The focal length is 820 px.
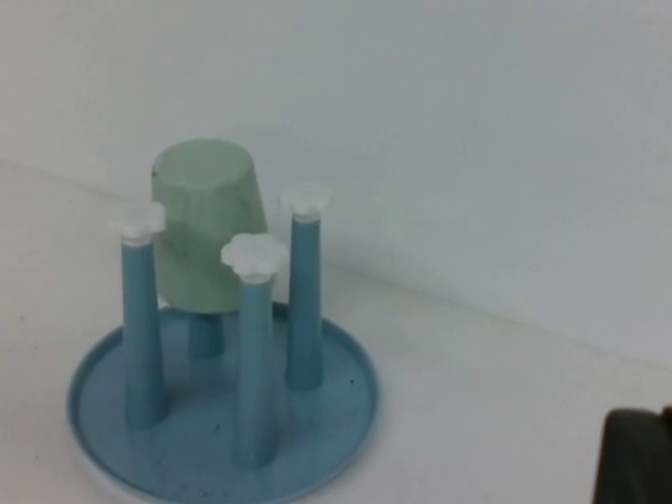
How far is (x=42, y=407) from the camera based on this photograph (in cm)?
47.3

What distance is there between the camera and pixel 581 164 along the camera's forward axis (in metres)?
0.498

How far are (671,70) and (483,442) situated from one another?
23.0 centimetres

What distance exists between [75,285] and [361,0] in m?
0.272

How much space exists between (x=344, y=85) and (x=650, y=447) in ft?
1.515

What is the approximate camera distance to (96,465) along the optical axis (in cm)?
43.5

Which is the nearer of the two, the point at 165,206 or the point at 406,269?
the point at 165,206

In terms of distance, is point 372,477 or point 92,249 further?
point 92,249

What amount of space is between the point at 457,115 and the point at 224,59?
0.173 m

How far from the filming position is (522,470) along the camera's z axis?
1.494 ft

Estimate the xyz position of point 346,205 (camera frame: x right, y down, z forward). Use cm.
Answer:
(0.8, -3.4, 58.8)

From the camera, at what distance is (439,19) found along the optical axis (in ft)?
1.609

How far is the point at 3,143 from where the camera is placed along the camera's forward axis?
0.720 meters

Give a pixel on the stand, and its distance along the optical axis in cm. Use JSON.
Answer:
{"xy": [107, 413], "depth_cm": 46.8}

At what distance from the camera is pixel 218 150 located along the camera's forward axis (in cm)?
42.9

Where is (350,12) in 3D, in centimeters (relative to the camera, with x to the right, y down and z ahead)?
(0.9, -15.0, 51.4)

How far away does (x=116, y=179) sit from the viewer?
68.0 cm
